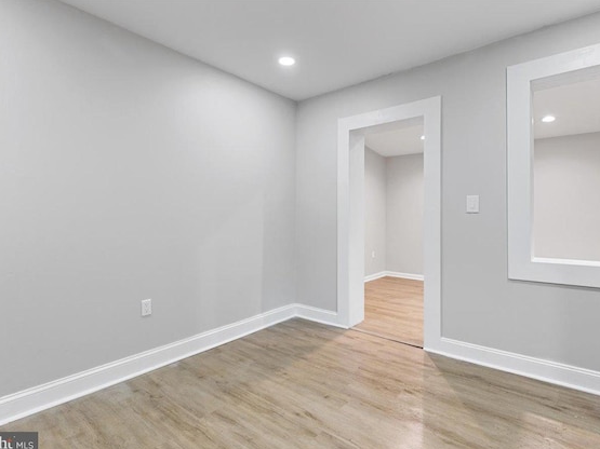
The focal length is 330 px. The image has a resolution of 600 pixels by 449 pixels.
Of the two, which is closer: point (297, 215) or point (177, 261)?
point (177, 261)

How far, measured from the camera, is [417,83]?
280cm

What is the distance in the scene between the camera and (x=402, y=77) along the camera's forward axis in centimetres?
290

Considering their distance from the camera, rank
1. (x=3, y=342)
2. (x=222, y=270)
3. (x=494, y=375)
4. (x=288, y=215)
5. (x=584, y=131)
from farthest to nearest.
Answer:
(x=584, y=131) > (x=288, y=215) > (x=222, y=270) > (x=494, y=375) > (x=3, y=342)

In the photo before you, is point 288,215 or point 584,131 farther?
point 584,131

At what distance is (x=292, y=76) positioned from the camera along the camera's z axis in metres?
3.05

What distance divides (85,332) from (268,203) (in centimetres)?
188

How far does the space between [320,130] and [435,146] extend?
1262mm

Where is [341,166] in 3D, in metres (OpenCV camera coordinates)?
(0.42, -0.58, 3.33)

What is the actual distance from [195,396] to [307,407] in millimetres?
713

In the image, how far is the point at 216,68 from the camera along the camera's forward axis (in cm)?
292

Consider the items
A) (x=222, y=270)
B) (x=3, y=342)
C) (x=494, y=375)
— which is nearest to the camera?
(x=3, y=342)

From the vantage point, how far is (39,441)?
1.68 meters

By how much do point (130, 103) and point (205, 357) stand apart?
6.52 ft

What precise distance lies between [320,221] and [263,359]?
1.51 m

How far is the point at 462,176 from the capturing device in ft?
8.39

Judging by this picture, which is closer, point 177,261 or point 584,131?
point 177,261

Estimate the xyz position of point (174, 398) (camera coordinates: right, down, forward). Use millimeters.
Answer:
(-772, 1080, 2068)

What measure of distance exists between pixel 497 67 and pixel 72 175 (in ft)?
9.81

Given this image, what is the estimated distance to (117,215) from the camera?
2.30m

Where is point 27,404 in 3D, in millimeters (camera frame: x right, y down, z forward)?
(-1532, 1015, 1910)

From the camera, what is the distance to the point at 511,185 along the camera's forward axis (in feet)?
7.59

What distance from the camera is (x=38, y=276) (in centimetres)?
196
